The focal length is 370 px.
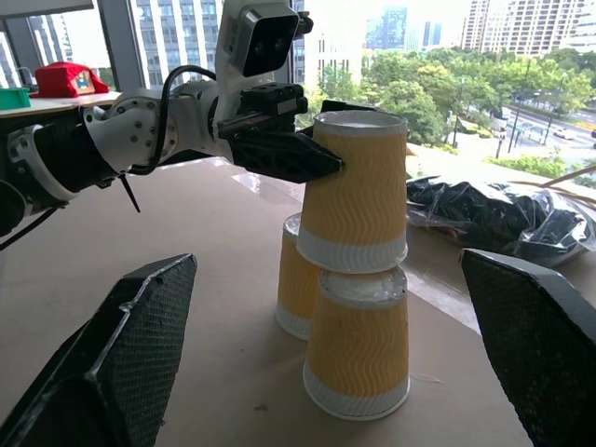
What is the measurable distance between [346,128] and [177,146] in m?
0.184

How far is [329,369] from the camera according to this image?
0.732ft

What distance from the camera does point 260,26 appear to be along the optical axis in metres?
0.224

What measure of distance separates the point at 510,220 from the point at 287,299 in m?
0.238

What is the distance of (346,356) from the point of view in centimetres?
21.5

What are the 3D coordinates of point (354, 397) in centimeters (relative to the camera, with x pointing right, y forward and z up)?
(3.8, 22.0, -10.4)

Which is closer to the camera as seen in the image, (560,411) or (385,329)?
(560,411)

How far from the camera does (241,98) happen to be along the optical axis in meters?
0.255

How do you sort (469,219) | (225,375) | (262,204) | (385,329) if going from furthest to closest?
(262,204)
(469,219)
(225,375)
(385,329)

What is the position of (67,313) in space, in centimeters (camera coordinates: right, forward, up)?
(-19.4, 31.9, -7.8)

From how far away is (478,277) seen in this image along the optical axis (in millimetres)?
92

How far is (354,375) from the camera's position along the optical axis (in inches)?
8.52

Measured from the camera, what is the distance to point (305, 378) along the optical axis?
24.7cm

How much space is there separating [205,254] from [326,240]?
22.8 centimetres

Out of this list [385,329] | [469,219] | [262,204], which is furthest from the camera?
[262,204]

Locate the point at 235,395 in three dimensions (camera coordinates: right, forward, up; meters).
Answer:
(-0.037, 0.244, -0.114)

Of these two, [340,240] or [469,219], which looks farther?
[469,219]

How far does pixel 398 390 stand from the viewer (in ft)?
0.740

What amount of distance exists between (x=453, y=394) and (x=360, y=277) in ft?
0.342

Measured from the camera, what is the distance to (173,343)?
0.271ft

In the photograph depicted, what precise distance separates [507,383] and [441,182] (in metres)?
0.380

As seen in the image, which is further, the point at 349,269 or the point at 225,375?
the point at 225,375
